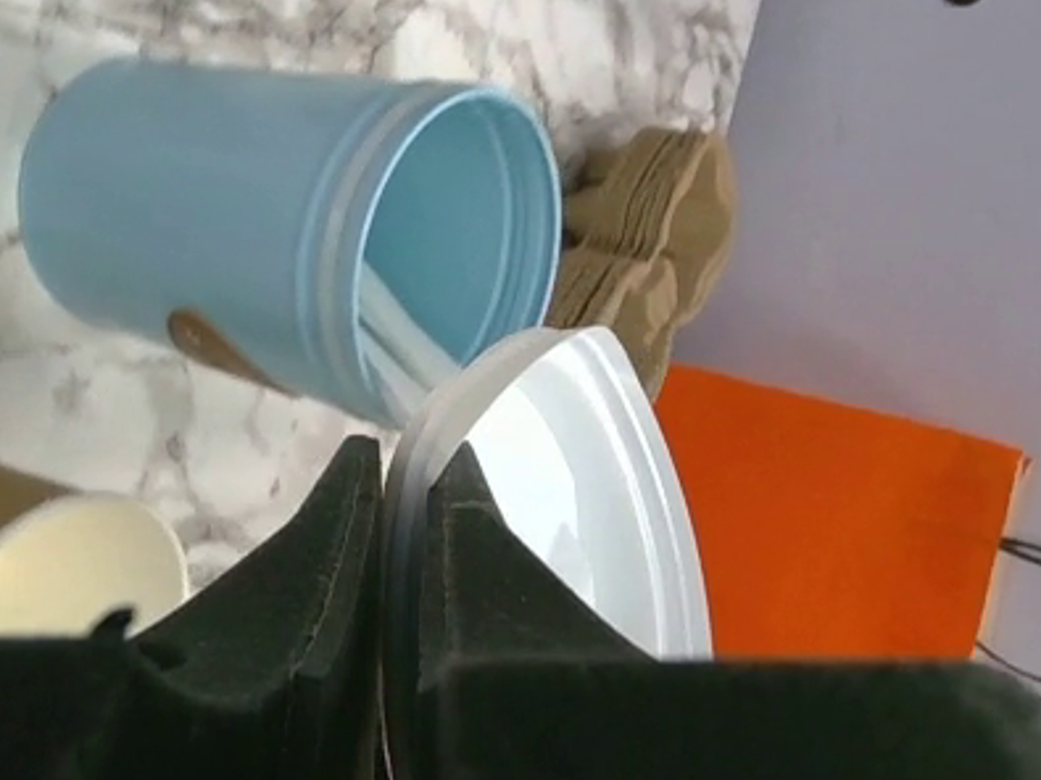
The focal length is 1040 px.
- With the gripper opened to 5 cm, will the light-blue cup located at (204, 206) fit between the fingers?
[1] No
[2] Yes
- [1]
- Can u tell how long the light-blue cup located at (204, 206) is
[1] 11.3 cm
[2] 18.5 cm
[3] 6.9 cm
[4] 30.3 cm
- [2]
- Tell me the distance from the camera to the light-blue cup located at (204, 206).
[1] 30.6 cm
[2] 18.5 cm
- [1]
